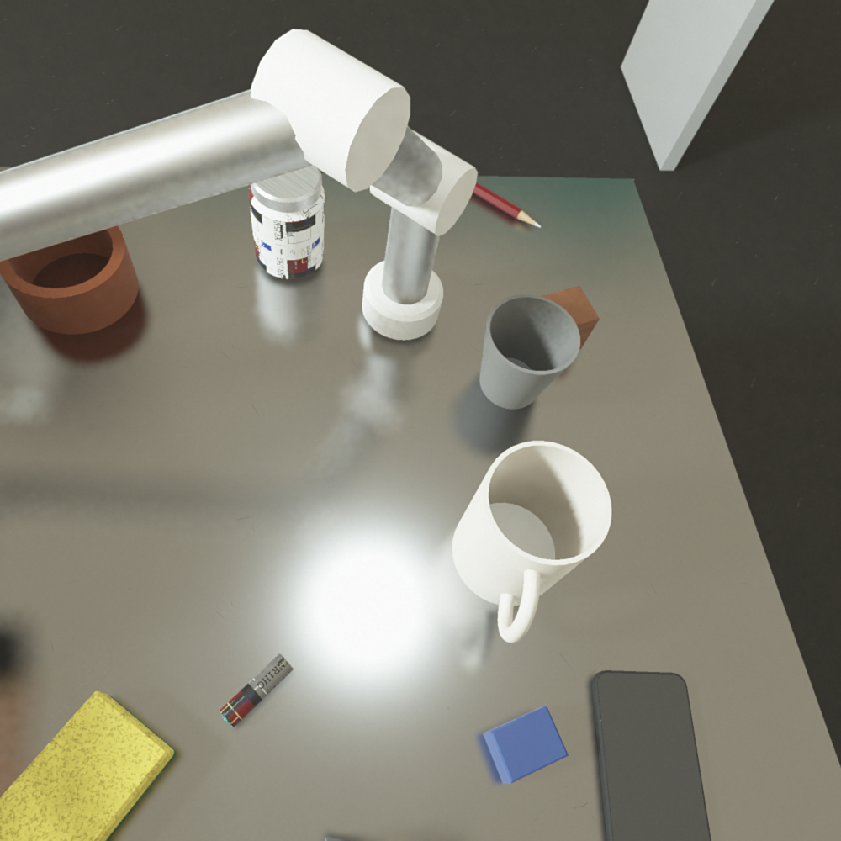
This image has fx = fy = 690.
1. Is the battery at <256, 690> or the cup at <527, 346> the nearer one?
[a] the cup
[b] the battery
b
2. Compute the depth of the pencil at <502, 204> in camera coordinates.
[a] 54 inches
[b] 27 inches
b
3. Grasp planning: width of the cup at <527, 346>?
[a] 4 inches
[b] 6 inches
a
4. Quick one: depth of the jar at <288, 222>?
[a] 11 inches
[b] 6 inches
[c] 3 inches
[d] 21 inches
d
